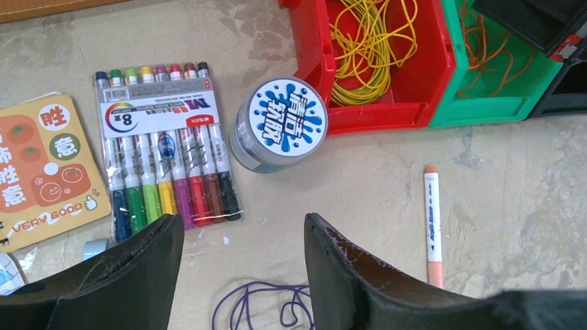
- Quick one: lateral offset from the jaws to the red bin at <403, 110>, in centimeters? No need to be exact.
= right 14
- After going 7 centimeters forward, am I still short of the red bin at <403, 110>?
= Yes
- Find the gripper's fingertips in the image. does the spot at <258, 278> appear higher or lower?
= Lower
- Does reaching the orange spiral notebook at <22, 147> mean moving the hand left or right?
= left
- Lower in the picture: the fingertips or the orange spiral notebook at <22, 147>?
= The fingertips
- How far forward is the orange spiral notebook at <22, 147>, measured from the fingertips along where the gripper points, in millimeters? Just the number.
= 106
